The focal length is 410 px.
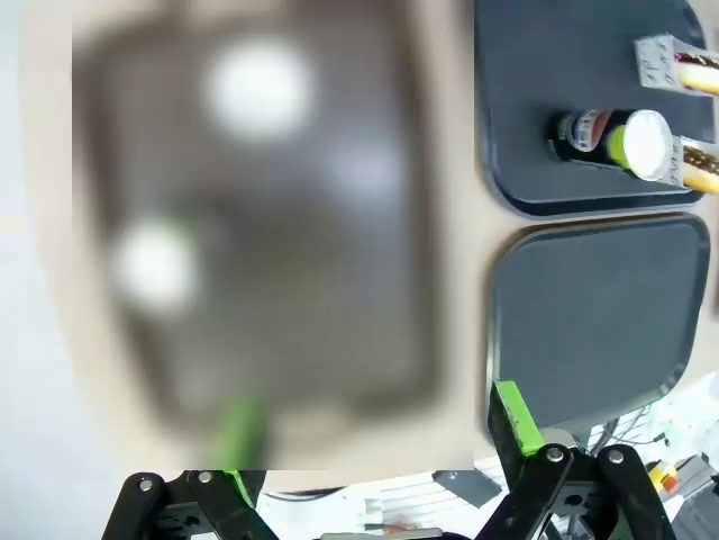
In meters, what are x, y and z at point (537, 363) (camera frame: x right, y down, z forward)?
(0.195, 0.096, 0.410)

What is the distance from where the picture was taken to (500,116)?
32.4 centimetres

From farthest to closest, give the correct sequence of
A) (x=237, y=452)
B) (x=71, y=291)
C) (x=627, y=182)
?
(x=627, y=182) → (x=71, y=291) → (x=237, y=452)

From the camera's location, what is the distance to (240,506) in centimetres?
10.3

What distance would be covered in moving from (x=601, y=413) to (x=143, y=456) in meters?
0.576

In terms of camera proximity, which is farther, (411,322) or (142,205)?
(411,322)

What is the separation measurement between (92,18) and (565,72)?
437mm

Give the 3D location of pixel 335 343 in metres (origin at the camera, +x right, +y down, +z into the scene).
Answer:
(-0.022, 0.062, 0.371)

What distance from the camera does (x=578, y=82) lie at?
320mm

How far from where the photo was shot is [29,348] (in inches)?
13.45

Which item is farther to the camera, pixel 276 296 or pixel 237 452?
pixel 276 296

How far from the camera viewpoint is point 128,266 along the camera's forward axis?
1.068 ft

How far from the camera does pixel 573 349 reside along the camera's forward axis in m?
0.412

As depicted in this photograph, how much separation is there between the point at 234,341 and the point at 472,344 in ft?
0.755

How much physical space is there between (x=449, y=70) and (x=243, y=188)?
0.654 ft

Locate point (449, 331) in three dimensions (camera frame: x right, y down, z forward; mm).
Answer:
(87, 53, 384)

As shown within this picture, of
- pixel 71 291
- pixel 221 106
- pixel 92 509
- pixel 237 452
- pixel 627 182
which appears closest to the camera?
pixel 237 452

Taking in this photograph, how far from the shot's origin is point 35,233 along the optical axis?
1.001 feet

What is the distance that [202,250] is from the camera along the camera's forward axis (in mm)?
329

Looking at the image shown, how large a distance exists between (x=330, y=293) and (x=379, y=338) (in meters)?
0.064

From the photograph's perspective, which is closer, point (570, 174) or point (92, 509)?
point (570, 174)

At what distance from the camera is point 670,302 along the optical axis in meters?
0.414

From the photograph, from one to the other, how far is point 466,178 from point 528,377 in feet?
0.754
